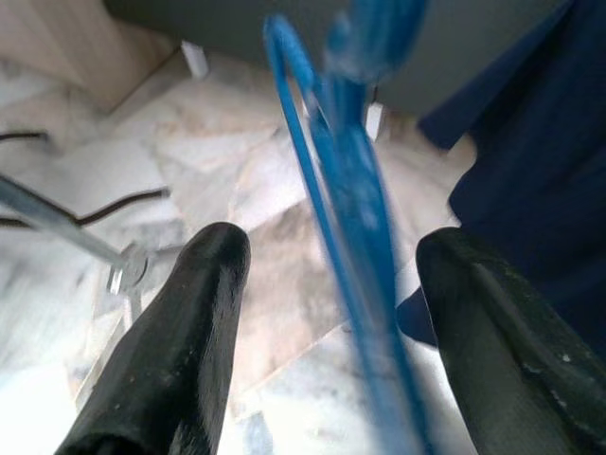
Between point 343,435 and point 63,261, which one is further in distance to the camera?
point 63,261

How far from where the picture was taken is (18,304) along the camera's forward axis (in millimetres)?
877

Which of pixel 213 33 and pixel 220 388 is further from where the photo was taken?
pixel 213 33

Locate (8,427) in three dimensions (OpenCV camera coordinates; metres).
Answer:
(-0.597, 0.399, 0.767)

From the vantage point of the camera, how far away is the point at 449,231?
9.5 centimetres

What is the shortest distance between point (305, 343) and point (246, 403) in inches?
6.49

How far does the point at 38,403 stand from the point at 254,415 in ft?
1.468

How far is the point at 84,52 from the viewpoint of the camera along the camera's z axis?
0.996m

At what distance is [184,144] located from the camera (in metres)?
1.071

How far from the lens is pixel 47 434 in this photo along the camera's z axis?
758 millimetres

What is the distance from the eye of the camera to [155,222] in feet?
3.149

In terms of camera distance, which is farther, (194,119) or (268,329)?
(194,119)

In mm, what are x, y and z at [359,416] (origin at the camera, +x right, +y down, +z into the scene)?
(101, 368, 747)

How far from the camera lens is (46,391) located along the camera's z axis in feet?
2.602

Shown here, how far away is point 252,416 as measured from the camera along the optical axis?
75.4 centimetres

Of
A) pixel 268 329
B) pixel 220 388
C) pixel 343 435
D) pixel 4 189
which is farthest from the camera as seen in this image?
pixel 268 329

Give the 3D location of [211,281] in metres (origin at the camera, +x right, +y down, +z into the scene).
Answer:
(-0.018, 0.010, 0.073)

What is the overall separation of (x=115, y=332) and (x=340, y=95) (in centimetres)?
88.1

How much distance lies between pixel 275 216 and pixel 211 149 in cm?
28.4

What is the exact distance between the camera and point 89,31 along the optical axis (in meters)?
0.981

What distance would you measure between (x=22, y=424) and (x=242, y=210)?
2.066 ft

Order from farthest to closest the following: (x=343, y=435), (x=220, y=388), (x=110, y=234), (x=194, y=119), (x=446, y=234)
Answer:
1. (x=194, y=119)
2. (x=110, y=234)
3. (x=343, y=435)
4. (x=446, y=234)
5. (x=220, y=388)
